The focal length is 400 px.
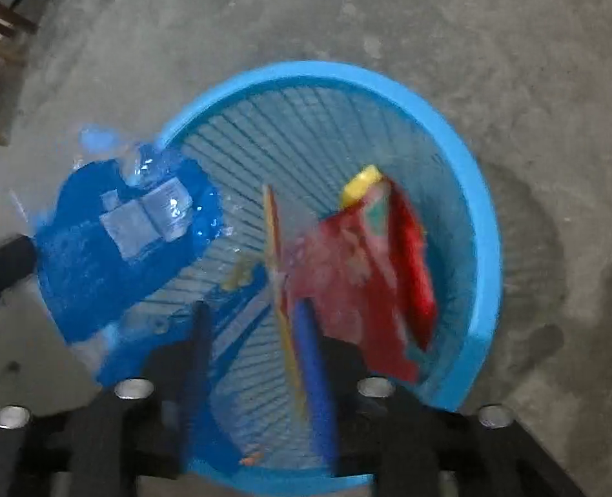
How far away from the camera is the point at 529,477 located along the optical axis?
5.8 centimetres

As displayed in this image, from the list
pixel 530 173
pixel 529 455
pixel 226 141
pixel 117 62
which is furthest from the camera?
pixel 117 62

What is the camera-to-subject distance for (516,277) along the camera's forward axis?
33.6cm

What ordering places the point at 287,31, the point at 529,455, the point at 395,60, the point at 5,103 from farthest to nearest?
the point at 5,103, the point at 287,31, the point at 395,60, the point at 529,455

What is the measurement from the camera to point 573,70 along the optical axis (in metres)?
0.329

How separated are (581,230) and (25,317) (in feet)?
2.863

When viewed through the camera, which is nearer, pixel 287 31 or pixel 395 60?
pixel 395 60

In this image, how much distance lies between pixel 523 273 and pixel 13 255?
39.0cm

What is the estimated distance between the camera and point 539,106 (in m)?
0.343

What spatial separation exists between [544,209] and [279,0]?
45.0 centimetres

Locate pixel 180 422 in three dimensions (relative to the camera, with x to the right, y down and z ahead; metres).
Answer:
(-0.024, 0.035, 0.071)

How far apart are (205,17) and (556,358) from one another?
2.187ft

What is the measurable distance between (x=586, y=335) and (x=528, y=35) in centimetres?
32.0

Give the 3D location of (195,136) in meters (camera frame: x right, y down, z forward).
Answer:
(-0.079, -0.080, 0.271)

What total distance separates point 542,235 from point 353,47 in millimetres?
304

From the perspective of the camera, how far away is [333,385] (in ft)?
0.281

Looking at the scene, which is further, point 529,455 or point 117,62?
point 117,62

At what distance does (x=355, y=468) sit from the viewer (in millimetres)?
68

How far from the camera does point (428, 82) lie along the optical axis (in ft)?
1.295

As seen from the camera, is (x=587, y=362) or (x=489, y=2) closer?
(x=587, y=362)

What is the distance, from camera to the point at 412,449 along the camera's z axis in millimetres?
65

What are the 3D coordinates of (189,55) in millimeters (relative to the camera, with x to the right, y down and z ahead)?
(-177, -302, 554)

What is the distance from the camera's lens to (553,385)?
0.306 m
